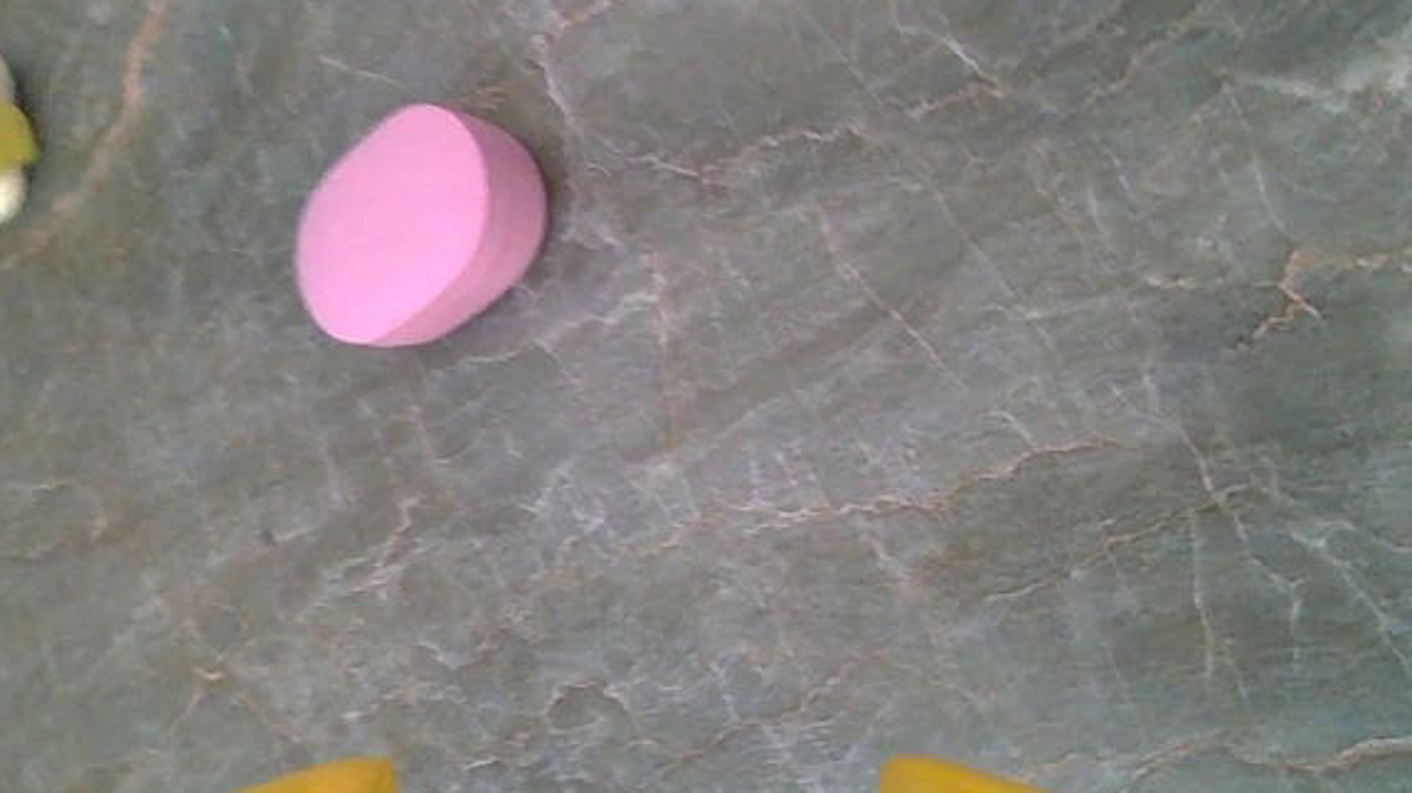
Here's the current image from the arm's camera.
- Which side of the frame, left or right, holds the pink case near (422, 225)?
- left
- Which side of centre would the pink case near (422, 225) appear on in a copy of this photo wrongly mirrored left-to-right once, left or right?
- right
